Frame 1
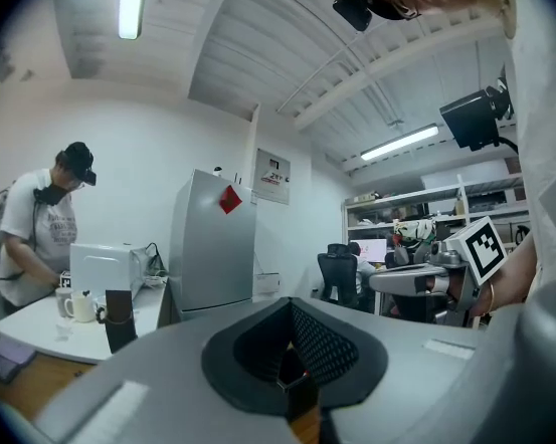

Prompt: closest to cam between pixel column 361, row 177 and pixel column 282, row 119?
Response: pixel column 282, row 119

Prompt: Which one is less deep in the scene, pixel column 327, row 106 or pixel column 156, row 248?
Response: pixel column 156, row 248

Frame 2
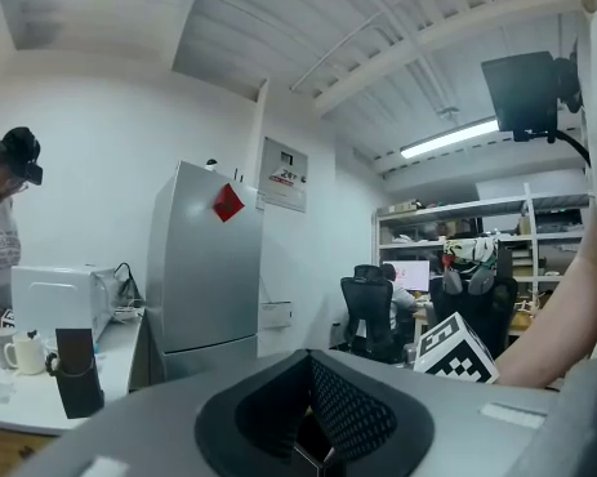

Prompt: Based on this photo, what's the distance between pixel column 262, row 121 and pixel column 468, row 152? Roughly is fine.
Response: 3.0 m

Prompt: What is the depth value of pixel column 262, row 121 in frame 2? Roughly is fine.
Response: 1.6 m

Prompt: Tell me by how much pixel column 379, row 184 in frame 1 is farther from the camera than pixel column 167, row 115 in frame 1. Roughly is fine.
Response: 1.8 m

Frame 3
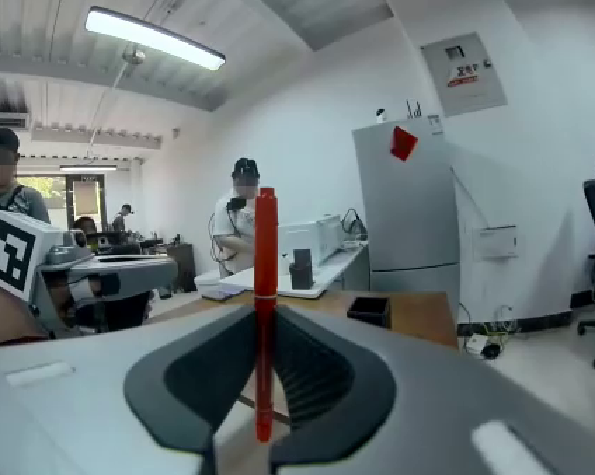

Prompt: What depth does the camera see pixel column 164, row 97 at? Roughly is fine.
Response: 1.9 m

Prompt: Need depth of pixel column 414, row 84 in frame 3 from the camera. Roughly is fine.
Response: 1.4 m

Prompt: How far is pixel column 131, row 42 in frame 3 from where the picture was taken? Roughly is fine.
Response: 1.1 m

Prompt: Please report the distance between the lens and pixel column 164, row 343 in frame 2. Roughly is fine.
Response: 0.7 m

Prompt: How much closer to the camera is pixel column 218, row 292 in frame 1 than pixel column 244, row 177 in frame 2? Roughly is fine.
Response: 0.7 m

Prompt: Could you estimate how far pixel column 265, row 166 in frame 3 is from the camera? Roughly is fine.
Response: 2.2 m

